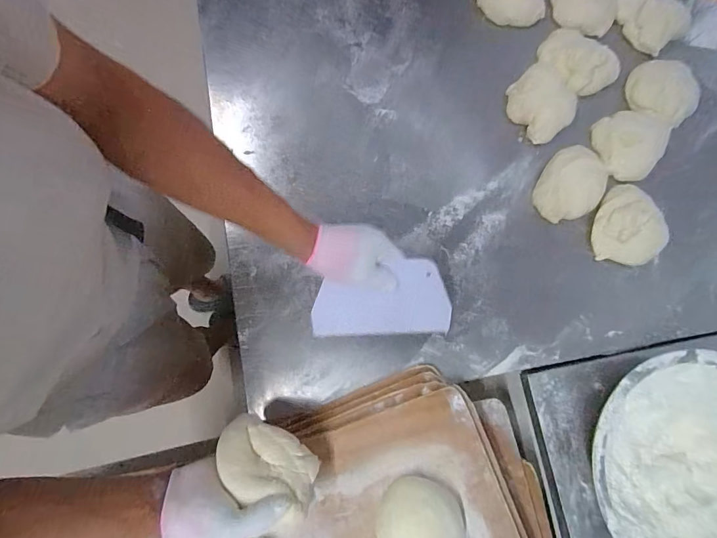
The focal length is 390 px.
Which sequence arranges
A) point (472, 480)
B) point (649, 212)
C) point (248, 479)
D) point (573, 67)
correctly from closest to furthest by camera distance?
point (248, 479), point (472, 480), point (649, 212), point (573, 67)

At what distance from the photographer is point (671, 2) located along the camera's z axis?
2.238ft

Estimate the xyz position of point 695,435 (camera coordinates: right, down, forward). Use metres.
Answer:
(0.448, 0.222, 0.517)

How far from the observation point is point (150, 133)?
0.362 metres

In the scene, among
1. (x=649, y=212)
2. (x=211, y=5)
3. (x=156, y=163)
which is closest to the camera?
(x=156, y=163)

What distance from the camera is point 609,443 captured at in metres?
0.490

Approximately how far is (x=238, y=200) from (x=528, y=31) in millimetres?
623

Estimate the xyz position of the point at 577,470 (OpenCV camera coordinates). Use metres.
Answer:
(0.308, 0.284, 0.547)

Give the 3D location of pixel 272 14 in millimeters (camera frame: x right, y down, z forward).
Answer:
(-157, -466, 710)

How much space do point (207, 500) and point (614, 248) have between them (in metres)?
0.637

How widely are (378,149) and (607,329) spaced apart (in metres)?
0.457

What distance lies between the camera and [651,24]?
67.6cm

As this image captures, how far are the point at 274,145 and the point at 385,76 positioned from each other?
0.230 metres

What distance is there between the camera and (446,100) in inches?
26.31

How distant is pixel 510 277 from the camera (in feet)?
1.981

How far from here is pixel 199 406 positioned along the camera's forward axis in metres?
1.049

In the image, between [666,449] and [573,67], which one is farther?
[573,67]

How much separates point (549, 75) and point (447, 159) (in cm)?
23.4

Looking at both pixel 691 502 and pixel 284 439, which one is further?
pixel 691 502

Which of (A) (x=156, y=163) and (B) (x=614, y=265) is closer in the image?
(A) (x=156, y=163)

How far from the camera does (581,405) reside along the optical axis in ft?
1.857

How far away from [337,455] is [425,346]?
0.197 meters

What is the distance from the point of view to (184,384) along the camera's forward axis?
82.5 centimetres
